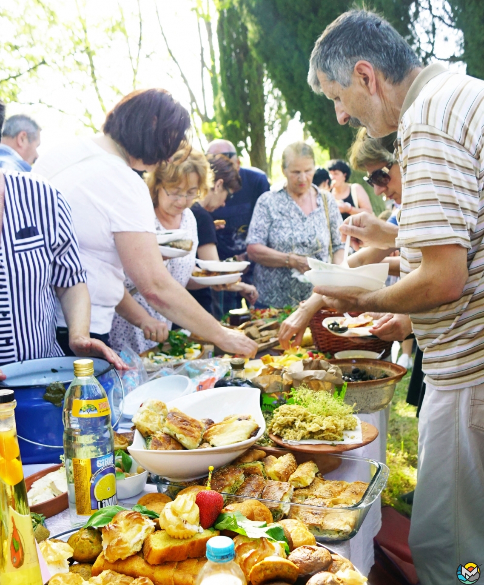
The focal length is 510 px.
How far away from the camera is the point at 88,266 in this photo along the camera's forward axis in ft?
7.63

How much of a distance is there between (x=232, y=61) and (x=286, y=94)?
3.73 m

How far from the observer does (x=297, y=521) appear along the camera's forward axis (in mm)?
1018

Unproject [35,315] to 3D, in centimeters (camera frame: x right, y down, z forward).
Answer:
(-74, 8, 185)

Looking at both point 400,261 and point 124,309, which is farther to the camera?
point 124,309

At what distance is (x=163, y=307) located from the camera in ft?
7.84

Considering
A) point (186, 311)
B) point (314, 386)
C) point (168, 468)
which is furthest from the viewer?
point (186, 311)

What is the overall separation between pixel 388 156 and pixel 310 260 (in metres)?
1.21

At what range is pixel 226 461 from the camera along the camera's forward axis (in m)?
1.26

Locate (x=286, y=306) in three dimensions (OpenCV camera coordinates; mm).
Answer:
(316, 104, 3682)

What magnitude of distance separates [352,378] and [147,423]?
1013mm

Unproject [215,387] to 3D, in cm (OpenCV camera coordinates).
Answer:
(-9, 32, 175)

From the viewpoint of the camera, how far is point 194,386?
1.84 metres

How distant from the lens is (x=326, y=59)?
1.93 metres

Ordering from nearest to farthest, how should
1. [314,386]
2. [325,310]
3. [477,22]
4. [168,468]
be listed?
[168,468], [314,386], [325,310], [477,22]

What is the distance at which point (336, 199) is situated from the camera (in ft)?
22.2

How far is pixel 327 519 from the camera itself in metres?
1.08

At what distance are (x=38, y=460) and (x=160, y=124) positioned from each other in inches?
62.7

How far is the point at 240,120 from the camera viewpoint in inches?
529

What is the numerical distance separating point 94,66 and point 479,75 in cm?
1065

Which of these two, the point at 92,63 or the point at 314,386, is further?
the point at 92,63

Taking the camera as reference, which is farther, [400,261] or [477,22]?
[477,22]

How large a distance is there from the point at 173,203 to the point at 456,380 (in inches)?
83.5
